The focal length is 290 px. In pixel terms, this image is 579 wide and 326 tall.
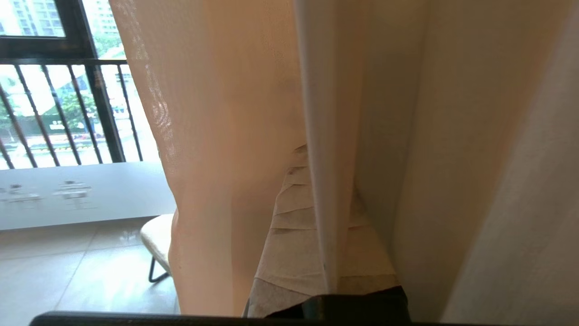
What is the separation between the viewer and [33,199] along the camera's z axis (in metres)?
1.71

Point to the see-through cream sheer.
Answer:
[212, 158]

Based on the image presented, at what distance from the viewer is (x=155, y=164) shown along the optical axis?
183.0 cm
